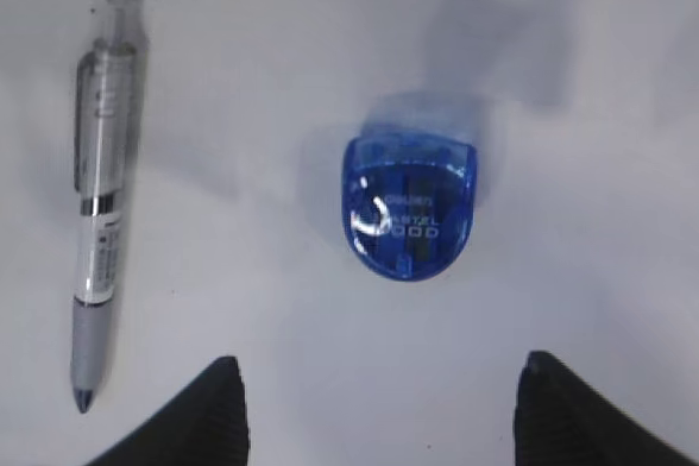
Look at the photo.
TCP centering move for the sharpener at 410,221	10 mm to the right, 15 mm up
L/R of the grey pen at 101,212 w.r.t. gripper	left
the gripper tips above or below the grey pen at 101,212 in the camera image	below
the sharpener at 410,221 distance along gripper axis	45 mm
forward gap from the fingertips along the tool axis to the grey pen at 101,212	69 mm
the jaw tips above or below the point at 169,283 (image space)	below
